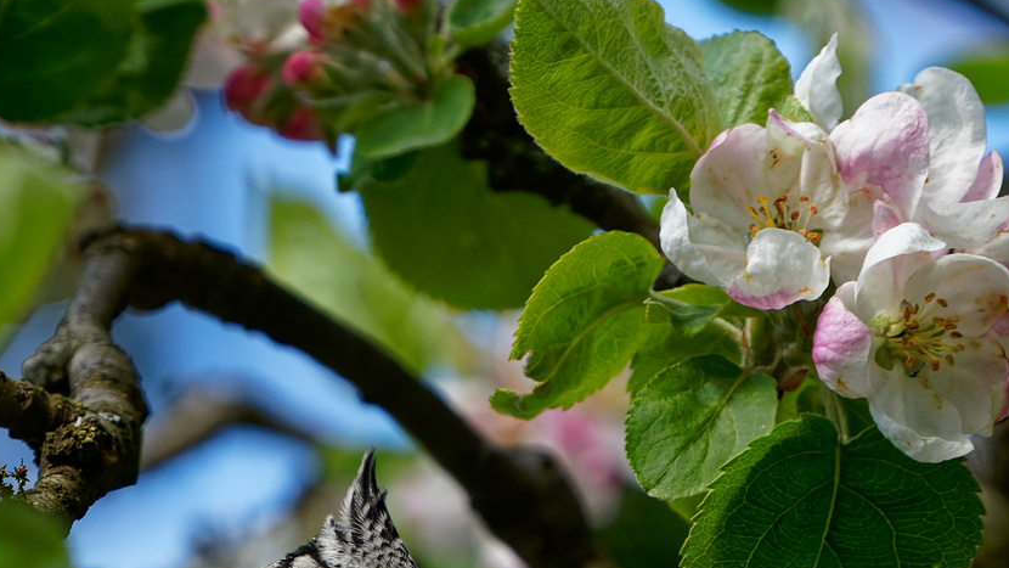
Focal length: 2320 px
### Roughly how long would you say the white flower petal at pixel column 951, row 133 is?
About 2.6 cm.

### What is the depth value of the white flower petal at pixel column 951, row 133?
About 45.4 cm.

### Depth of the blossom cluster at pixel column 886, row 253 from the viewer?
About 43.9 cm.

